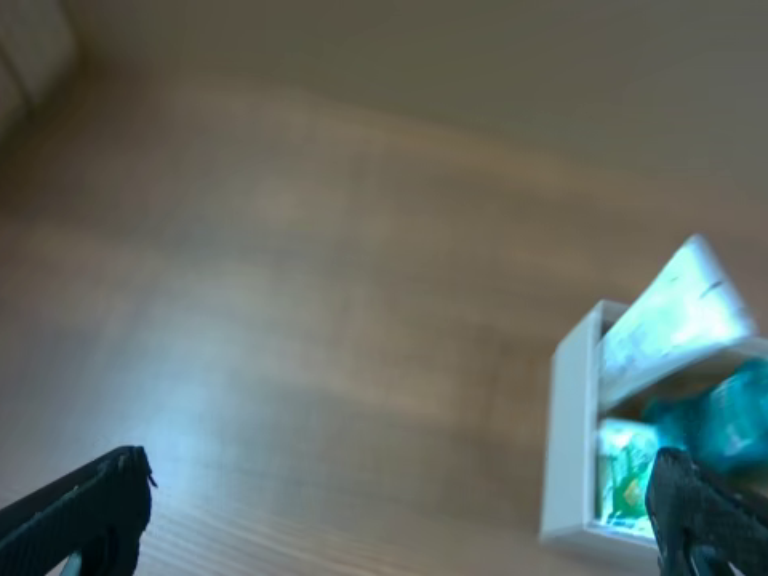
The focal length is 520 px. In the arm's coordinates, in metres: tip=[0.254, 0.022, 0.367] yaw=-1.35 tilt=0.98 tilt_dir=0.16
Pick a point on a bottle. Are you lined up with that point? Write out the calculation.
Bottle: pixel (744, 426)
Where the gripper would land, going straight down: (357, 560)
Offset right in the image ≈ 0.307 m
Offset up in the image ≈ 0.097 m
Image right, in the arm's axes = (cos(yaw), sin(yaw)) = (cos(-1.35), sin(-1.35)) = (0.219, -0.976)
Image up, in the arm's axes = (-sin(yaw), cos(yaw)) = (0.976, 0.219)
Move = offset right × image right + offset up × image up = 0.307 × (0.219, -0.976) + 0.097 × (0.976, 0.219) = (0.162, -0.278) m
New position = tip + move = (0.254, 0.022) + (0.162, -0.278) = (0.416, -0.256) m
Length of the move = √(0.162² + (-0.278)²) = 0.322 m
Lined up (within 0.02 m)? 0.322 ≥ 0.02, so no
